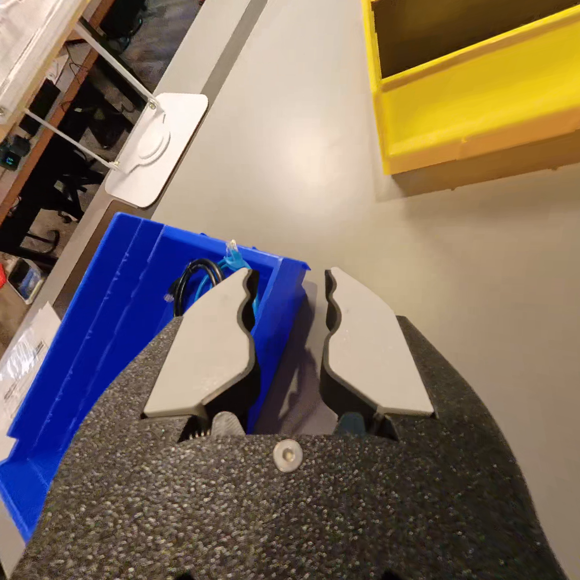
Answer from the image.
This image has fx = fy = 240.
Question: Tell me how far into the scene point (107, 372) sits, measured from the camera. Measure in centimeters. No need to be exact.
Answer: 29 cm

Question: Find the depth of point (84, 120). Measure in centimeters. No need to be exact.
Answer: 124 cm

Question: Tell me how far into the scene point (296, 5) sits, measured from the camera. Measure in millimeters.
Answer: 400 mm

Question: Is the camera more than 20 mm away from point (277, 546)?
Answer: yes

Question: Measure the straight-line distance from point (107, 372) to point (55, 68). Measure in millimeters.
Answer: 1791 mm

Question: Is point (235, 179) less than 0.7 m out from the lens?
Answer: yes

